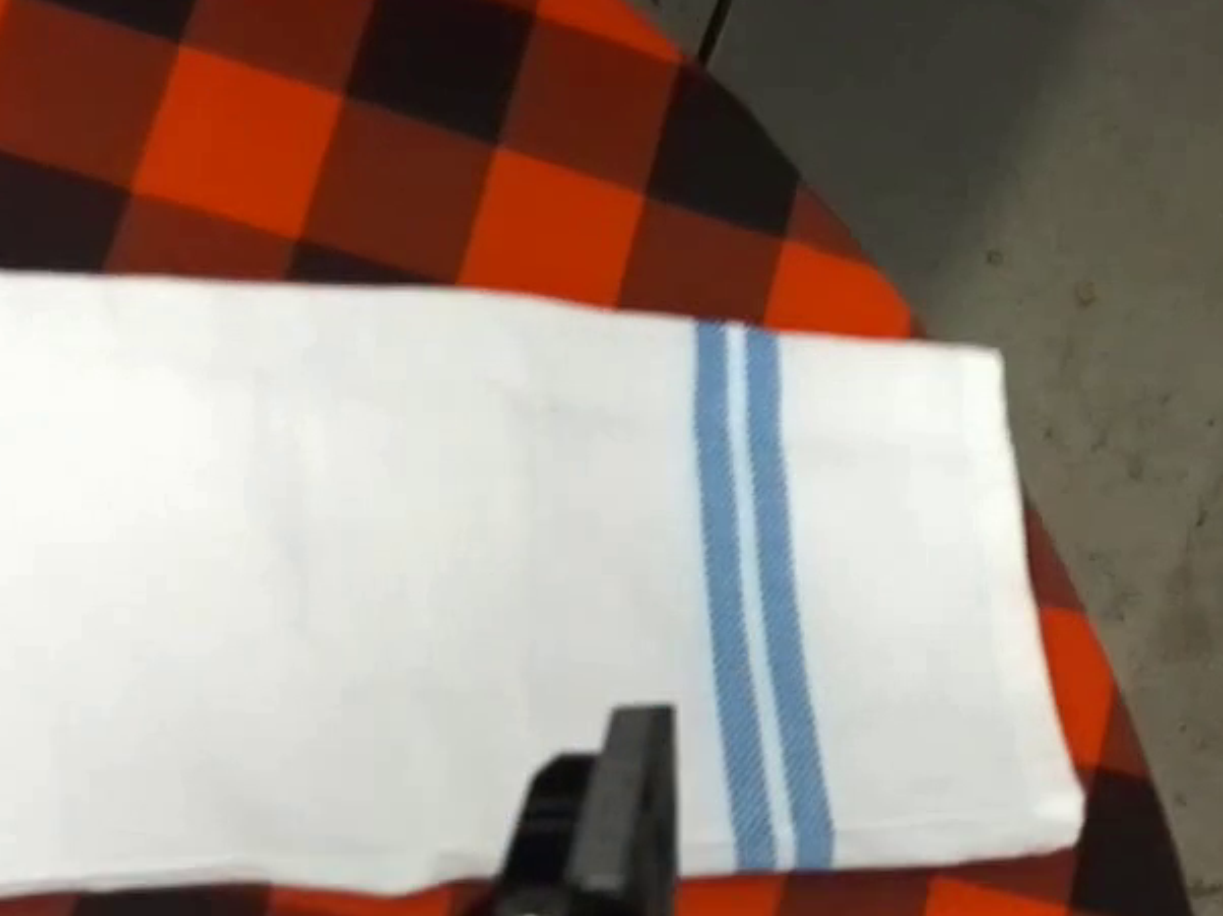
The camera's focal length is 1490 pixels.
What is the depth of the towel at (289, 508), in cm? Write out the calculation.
Actual size: about 14.3 cm
Endpoints: (289, 287), (289, 882)
Size in pixels = 882 - 287 = 595 px
Distance = focal length * actual size / size in pixels = 1490 * 14.3 / 595 = 35.8 cm
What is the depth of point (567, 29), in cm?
39.8
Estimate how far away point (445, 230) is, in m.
0.381
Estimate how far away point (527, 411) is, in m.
0.376
